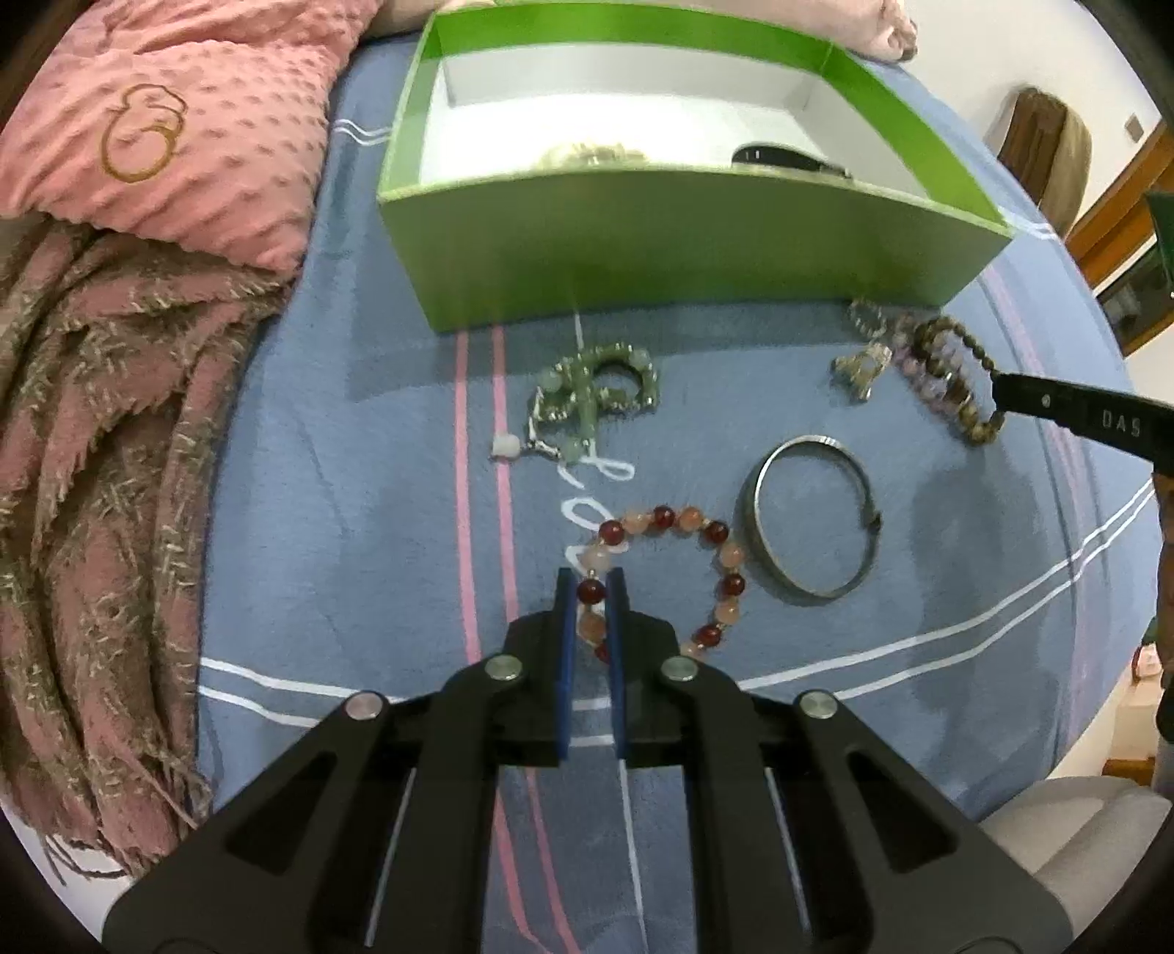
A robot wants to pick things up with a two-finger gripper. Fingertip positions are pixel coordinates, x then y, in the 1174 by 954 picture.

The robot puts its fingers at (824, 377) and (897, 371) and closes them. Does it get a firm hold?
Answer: Yes

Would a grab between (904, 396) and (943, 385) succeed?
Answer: No

